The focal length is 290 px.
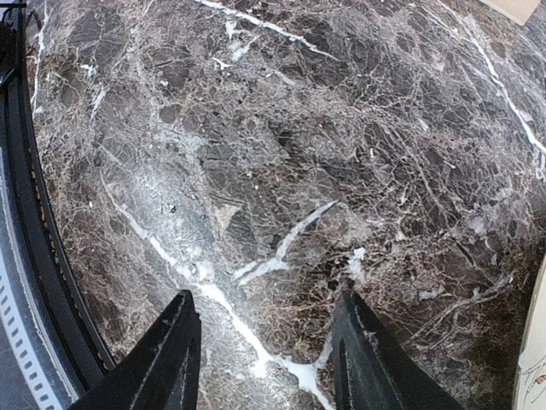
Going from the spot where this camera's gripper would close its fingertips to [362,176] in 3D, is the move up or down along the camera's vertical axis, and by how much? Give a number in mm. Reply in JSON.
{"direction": "up", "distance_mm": 47}

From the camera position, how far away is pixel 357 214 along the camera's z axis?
15.6 centimetres

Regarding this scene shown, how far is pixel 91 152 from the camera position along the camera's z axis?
19.8 centimetres

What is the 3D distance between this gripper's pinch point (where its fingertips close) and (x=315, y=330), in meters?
0.082

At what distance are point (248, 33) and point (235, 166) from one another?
4.17 inches

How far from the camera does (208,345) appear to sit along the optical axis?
0.157 m

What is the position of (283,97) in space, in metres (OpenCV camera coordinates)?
(0.012, -0.068, 0.176)

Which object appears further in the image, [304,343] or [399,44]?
[399,44]

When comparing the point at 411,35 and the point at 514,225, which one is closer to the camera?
the point at 514,225

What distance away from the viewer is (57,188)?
0.200 meters

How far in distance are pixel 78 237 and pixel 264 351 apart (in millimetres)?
154

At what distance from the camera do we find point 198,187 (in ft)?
0.576

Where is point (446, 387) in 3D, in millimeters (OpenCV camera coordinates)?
(108, 107, 127)

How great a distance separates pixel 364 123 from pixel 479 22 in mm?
151

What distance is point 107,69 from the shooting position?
21.3 centimetres

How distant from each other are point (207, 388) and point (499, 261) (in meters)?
0.192

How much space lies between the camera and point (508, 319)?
126 mm

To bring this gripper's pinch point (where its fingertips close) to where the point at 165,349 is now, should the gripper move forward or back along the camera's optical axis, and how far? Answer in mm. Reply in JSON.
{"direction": "back", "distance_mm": 26}

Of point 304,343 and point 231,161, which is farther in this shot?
point 231,161

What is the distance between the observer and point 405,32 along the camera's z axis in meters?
0.170

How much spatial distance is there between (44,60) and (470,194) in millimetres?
422

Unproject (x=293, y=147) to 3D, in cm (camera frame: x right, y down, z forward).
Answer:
(1.7, -3.4, 16.9)

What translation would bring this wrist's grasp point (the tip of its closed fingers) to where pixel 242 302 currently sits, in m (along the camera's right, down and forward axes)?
(-0.013, 0.025, 0.078)

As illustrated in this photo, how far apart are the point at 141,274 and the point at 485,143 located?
0.775ft

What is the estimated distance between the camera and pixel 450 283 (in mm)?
139
